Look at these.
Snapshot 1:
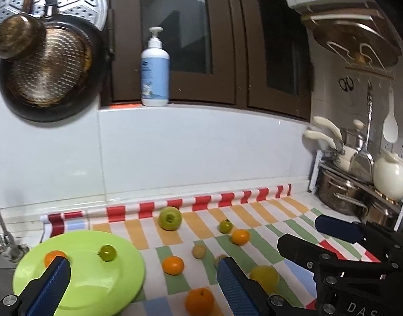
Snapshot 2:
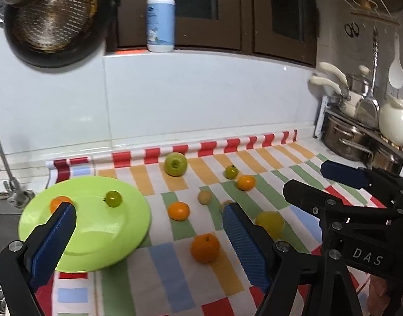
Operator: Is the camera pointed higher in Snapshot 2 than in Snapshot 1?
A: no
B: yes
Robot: A: no
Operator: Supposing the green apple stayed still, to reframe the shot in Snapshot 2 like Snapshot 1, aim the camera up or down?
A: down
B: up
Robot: B: up
